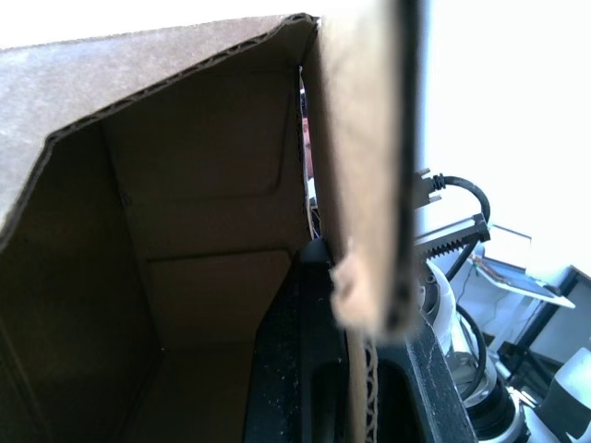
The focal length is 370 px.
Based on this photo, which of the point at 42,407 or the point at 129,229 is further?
the point at 129,229

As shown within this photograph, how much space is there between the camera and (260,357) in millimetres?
60

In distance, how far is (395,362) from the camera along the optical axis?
61 millimetres

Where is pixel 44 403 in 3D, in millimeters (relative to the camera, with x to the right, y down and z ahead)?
(-66, 48, 94)

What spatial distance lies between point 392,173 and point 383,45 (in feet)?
0.07

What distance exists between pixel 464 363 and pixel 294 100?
23.4 centimetres

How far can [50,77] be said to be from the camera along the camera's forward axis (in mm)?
51

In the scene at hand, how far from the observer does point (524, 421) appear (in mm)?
263

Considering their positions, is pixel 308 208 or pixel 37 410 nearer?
pixel 37 410

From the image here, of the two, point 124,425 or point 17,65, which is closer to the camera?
point 17,65

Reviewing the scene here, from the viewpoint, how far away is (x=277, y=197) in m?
0.13

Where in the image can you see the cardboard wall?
[368,185]

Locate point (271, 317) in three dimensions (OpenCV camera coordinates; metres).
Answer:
(-0.005, 0.017, 0.065)

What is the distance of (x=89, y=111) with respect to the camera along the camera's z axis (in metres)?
0.05

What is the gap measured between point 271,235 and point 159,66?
0.298 feet

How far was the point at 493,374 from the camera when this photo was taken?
27.0cm

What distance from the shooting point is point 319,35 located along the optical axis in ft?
0.23
